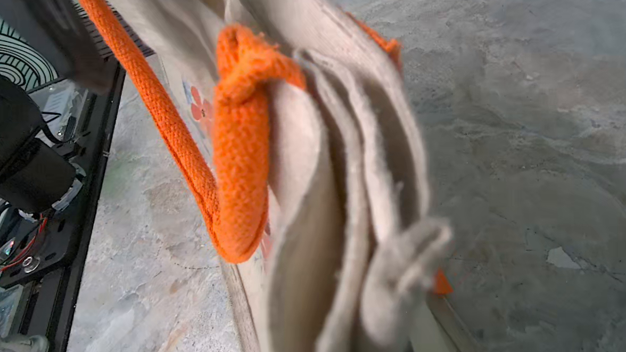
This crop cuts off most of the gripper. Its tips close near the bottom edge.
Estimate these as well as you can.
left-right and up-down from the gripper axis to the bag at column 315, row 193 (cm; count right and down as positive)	[-1.0, -4.6]
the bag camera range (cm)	7.1
